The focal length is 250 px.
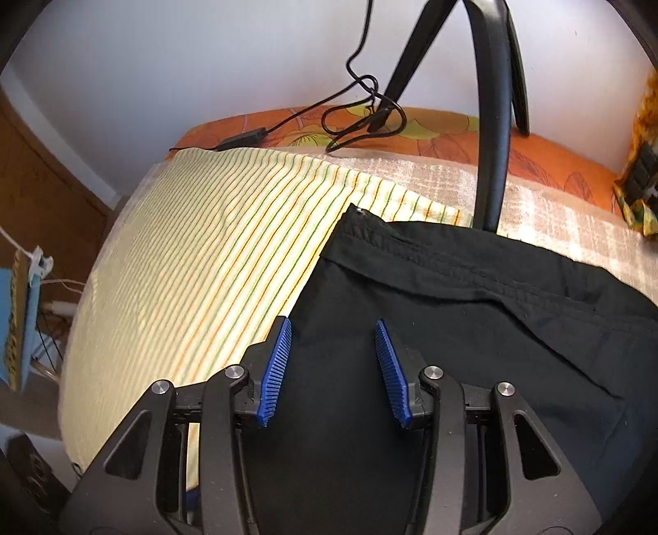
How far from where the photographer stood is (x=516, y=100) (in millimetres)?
153

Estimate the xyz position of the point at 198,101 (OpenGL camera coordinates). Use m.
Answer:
(-0.201, 0.242, -0.294)

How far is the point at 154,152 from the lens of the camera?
475 mm

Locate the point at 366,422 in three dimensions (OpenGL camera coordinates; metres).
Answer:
(0.016, -0.069, -0.092)

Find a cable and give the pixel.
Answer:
[353, 115]

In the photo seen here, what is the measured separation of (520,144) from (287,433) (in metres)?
0.284

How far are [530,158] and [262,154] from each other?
238mm

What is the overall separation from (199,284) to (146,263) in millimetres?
86

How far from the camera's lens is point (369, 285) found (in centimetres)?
12.5

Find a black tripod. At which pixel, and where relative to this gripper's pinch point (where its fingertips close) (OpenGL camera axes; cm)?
(489, 123), offset (8.4, 10.9, 2.7)

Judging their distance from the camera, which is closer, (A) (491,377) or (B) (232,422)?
(B) (232,422)

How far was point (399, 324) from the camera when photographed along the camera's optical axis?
11.4 centimetres

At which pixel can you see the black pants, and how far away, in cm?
(473, 350), 9.9 cm

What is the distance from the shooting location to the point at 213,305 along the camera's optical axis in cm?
14.1

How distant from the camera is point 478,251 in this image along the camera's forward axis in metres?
0.117

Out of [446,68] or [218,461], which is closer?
[218,461]

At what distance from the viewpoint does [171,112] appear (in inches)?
12.98

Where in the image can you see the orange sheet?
(432,127)

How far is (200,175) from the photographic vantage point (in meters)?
0.213

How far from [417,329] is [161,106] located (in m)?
0.501

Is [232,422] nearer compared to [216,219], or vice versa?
[232,422]
